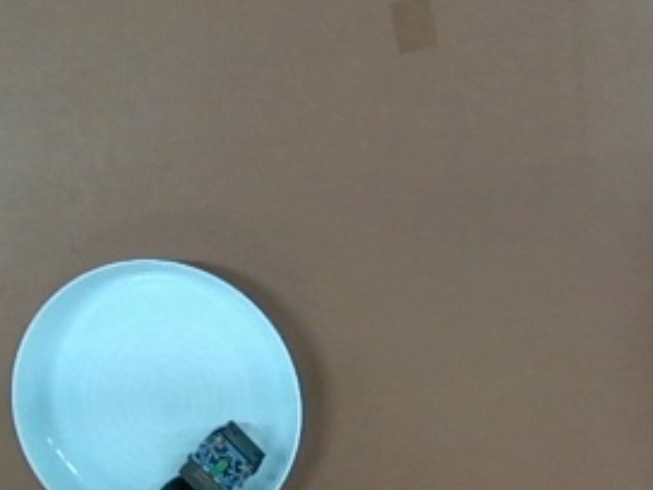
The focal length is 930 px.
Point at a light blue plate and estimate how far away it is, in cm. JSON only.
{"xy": [150, 354], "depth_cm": 58.9}
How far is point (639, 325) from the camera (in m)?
0.57
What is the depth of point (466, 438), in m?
0.59
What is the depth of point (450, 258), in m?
0.57
